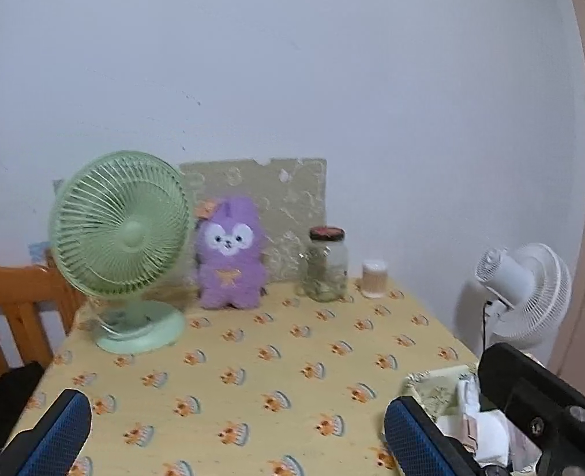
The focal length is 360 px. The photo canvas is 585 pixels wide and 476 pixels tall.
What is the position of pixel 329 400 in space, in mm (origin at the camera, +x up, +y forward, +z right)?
(-211, 435, 54)

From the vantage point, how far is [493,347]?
0.100 metres

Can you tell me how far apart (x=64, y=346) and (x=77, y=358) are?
57 millimetres

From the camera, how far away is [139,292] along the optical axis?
50.0 cm

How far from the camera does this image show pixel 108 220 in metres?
0.427

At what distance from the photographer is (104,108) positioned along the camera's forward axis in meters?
0.627

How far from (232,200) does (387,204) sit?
36.9 centimetres

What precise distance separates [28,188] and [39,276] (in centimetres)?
20.3

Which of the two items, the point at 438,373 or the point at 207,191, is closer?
the point at 438,373

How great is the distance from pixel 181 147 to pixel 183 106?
88mm

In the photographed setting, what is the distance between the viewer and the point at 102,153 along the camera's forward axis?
0.651 meters

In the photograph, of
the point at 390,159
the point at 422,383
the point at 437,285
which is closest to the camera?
the point at 422,383

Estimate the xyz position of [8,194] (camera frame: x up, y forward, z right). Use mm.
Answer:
(124, 604, -617)

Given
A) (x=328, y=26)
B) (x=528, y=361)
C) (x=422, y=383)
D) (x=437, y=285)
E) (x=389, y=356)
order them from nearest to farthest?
(x=528, y=361), (x=422, y=383), (x=389, y=356), (x=328, y=26), (x=437, y=285)

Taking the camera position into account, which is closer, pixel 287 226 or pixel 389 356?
pixel 389 356

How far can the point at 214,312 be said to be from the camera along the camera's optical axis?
2.210 ft

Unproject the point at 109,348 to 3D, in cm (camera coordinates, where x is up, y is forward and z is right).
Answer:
(-18.2, 52.4, -30.8)

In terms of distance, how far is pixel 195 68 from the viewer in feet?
2.156

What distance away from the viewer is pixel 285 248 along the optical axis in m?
0.806

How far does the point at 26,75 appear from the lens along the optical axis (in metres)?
0.554

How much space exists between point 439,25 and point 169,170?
2.555 feet

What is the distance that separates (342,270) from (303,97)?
374 mm

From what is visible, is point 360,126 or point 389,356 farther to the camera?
point 360,126
